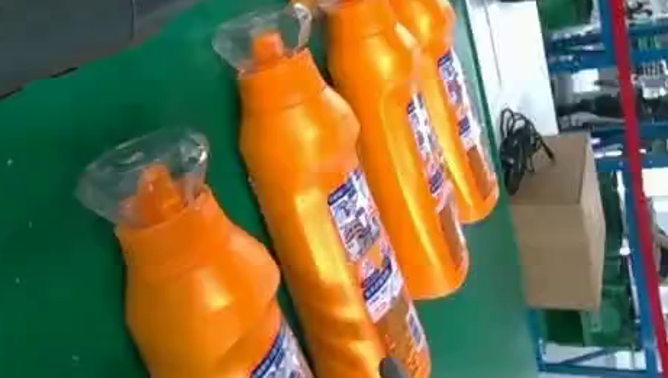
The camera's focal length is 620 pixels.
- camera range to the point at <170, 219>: 0.275 m
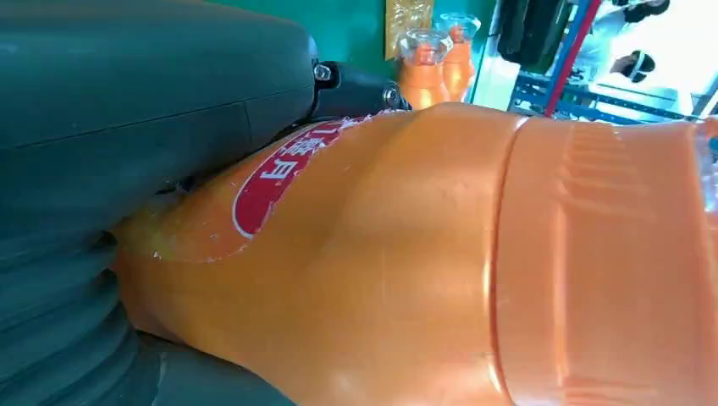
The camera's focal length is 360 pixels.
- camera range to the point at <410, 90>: 0.424 m
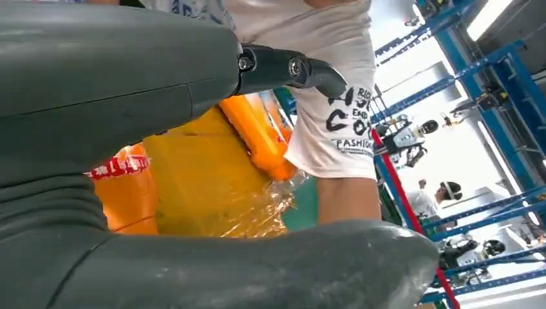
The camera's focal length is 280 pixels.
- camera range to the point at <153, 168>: 0.281 m
